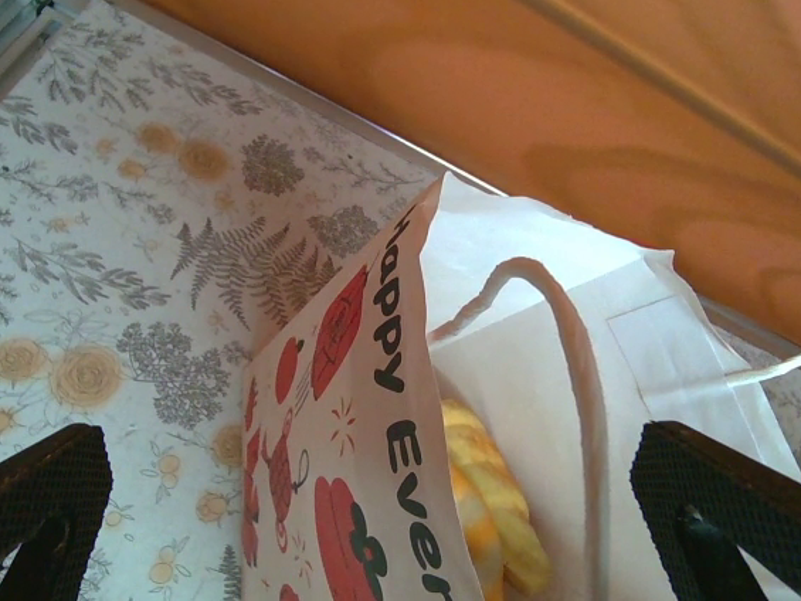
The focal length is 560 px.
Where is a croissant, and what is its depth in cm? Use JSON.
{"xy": [475, 455], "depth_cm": 30.0}
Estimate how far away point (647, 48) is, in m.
0.467
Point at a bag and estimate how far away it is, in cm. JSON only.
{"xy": [349, 505], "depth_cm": 18.6}
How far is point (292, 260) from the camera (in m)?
0.455
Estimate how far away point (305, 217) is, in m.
0.479
